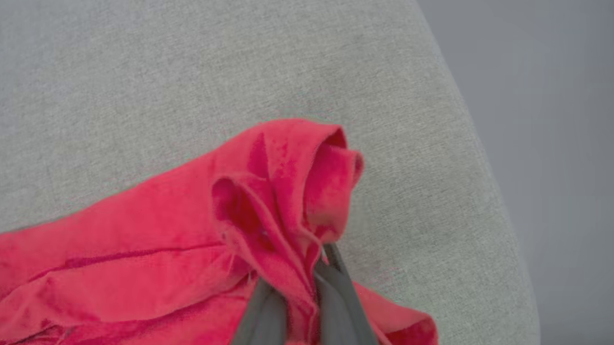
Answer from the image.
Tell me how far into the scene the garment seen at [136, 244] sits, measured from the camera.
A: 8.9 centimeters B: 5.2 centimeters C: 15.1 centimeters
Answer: C: 15.1 centimeters
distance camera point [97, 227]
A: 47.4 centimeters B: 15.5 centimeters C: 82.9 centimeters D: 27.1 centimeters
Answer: B: 15.5 centimeters
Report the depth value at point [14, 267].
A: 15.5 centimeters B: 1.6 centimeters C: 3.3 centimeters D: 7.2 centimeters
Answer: A: 15.5 centimeters
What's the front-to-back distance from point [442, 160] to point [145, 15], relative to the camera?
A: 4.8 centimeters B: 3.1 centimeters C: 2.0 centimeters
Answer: B: 3.1 centimeters
